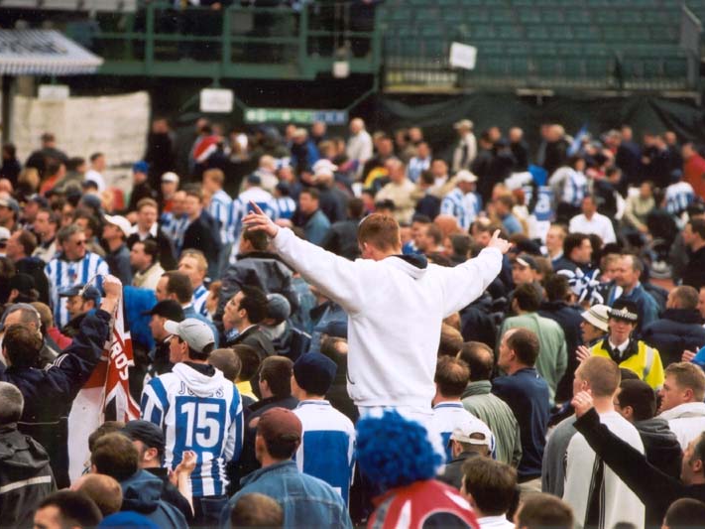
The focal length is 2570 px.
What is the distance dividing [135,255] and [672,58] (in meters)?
34.9

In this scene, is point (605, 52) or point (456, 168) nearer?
point (456, 168)

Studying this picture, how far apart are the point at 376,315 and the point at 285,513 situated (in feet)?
4.19

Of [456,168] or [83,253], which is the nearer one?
[83,253]

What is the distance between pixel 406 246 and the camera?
25.8 m

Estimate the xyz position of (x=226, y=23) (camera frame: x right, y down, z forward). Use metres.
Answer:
(-2.57, -4.91, 52.45)

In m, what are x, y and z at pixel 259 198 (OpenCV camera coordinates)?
(-1.16, -0.81, 32.01)

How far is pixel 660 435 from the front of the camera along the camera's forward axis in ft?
44.3

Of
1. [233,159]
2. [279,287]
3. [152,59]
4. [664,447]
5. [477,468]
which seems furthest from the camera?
[152,59]

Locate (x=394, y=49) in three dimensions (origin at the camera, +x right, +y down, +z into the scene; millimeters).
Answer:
(890, -4600, 54964)

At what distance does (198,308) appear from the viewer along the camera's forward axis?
21.2 meters

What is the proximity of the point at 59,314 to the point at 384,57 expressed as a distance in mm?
32516

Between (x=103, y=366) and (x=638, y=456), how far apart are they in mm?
5017

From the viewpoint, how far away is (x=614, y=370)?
511 inches

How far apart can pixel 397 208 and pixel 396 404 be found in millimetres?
24093

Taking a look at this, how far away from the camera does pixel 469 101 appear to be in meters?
54.2

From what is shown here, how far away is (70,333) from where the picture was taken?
17590mm

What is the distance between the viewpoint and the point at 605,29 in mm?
59810

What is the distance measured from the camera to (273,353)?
1822 centimetres

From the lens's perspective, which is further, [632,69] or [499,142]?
[632,69]

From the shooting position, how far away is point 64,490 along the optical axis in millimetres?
9741

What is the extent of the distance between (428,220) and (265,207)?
5305 millimetres

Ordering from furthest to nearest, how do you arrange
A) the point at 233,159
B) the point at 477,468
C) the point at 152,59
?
the point at 152,59 → the point at 233,159 → the point at 477,468
